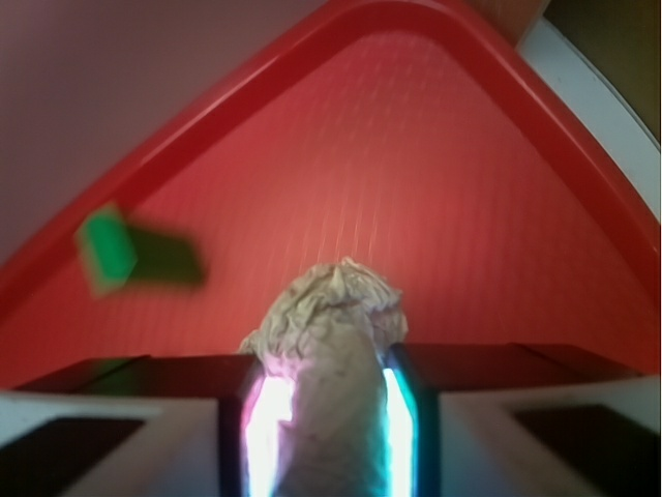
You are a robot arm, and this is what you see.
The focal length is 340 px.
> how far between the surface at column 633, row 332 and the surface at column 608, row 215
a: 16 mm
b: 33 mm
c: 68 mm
c
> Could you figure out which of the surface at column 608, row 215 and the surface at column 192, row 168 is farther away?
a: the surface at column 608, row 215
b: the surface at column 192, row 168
b
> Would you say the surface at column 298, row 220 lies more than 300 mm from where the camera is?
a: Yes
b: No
b
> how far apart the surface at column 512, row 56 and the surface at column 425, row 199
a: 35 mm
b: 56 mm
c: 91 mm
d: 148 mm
c
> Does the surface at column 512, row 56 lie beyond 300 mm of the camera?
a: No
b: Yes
a
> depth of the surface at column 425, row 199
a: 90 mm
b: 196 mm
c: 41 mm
b
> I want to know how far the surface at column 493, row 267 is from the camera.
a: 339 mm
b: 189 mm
b
